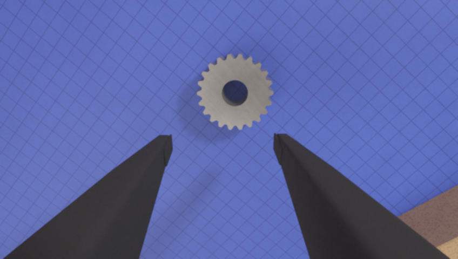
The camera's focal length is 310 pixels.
Prompt: For a straight-on approach to the gear, what lateral and vertical repositioning does the gripper need first (centimetres)? Round it.
Response: 0 cm right / 1 cm up

Prompt: Looking at the gripper, is point x=394, y=58 off to its left or its right?
Response: Right

Prompt: What translation, sideways and vertical only, points the jaws at point x=409, y=50 (centimetres)? Round it.
Response: 10 cm right / 4 cm up

Prompt: Compute the left/right, up/down and forward/back components of the move to point x=248, y=13, in the hand frame. [centimetres] Round it.
Response: 1 cm right / 6 cm up / 4 cm forward

Prompt: Measured only along the gripper's pointing direction, how far away from the fingertips is point x=409, y=50 (centimetres)? Round it.
Response: About 4 cm

